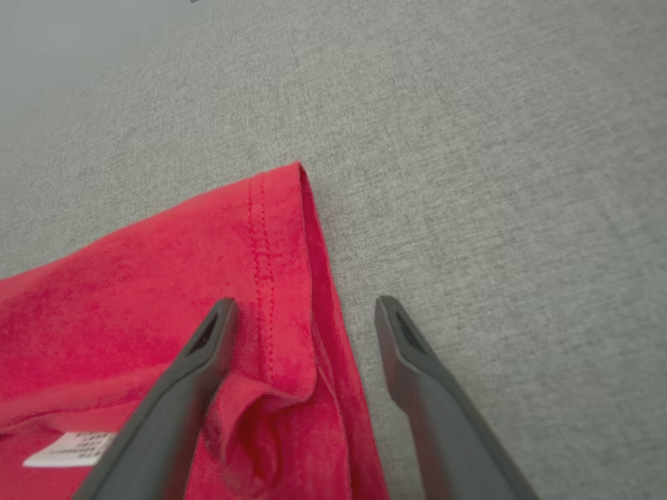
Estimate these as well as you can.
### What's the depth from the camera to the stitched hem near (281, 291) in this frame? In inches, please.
4.2 in

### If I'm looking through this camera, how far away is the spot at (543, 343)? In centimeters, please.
9.1 cm

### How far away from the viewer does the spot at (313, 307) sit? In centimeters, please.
10.6 cm

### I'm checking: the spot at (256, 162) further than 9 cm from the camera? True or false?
true

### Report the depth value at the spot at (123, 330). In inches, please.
4.4 in

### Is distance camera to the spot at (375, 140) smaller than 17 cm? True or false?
true

